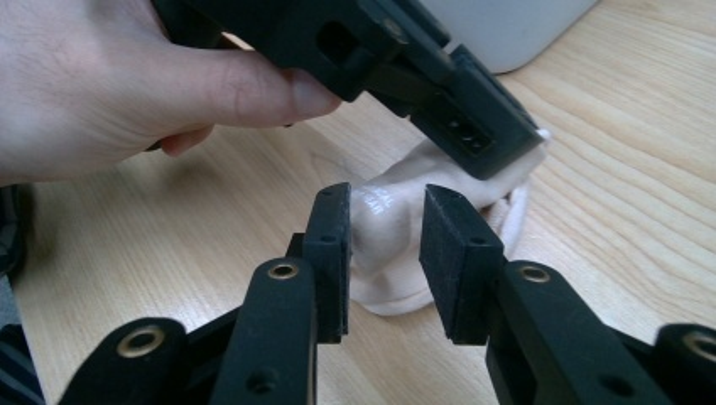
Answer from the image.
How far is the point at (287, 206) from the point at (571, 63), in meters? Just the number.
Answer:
0.175
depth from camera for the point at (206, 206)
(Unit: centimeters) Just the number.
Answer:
17.2
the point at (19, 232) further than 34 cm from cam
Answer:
No.
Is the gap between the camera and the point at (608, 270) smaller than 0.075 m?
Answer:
No.
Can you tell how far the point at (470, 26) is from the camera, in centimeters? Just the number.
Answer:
18.0
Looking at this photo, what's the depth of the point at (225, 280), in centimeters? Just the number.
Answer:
15.1
